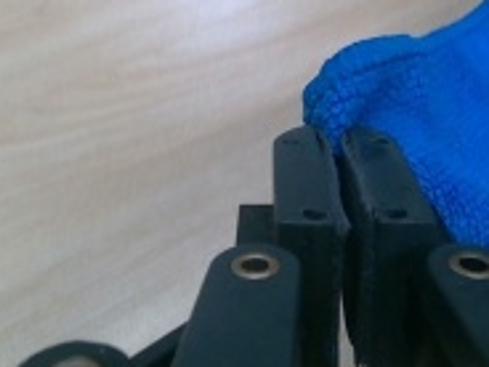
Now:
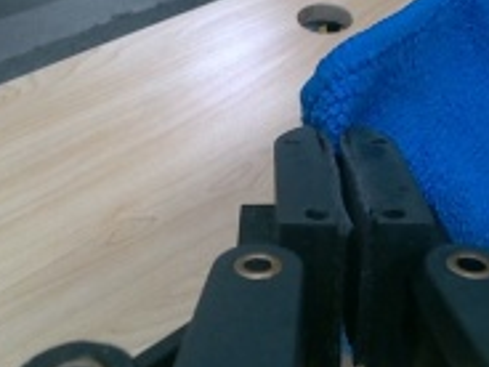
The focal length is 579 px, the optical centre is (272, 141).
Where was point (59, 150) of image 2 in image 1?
out of view
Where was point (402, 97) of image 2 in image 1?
moved
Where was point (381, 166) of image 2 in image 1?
on the gripper
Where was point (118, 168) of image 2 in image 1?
out of view
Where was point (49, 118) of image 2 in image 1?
out of view
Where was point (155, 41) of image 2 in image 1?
out of view
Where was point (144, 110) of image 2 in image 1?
out of view
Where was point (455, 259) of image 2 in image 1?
on the gripper
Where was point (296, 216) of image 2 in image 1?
on the gripper
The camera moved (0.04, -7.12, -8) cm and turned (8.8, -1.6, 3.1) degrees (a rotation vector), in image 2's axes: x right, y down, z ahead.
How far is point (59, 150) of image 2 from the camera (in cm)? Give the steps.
In image 1: out of view, so can't triangulate
Depth ≈ 39.0 cm
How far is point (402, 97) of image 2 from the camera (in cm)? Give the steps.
In image 1: it moved, so can't triangulate
Depth ≈ 12.6 cm
